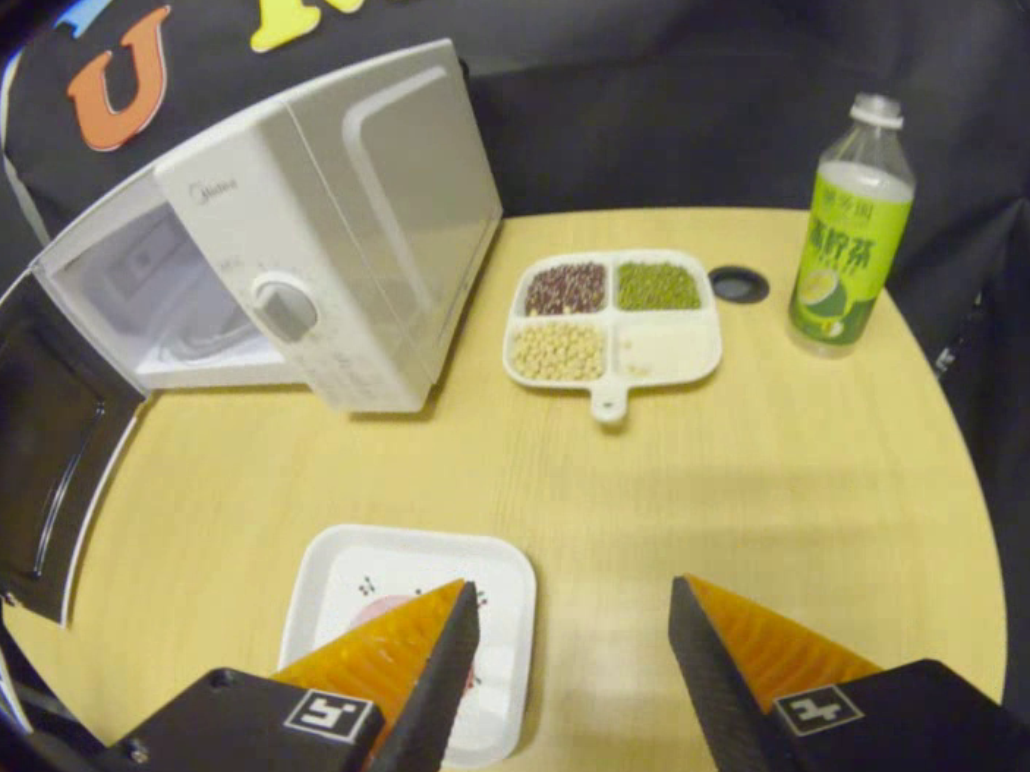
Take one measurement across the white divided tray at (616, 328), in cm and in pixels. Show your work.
True span ≈ 16.4 cm
Opposite edges: (503, 343), (721, 330)
Span in the image = √((721 - 503)² + (343 - 330)²) = 218 px
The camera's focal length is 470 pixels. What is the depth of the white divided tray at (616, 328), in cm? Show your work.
Distance from the camera = focal length · true span / span in the image = 470 · 16.4 / 218 = 35.4 cm
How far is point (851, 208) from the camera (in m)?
0.207
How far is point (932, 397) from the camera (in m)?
0.272
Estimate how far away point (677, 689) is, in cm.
19.5
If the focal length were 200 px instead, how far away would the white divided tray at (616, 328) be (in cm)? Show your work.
Distance from the camera = focal length · true span / span in the image = 200 · 16.4 / 218 = 15.0 cm
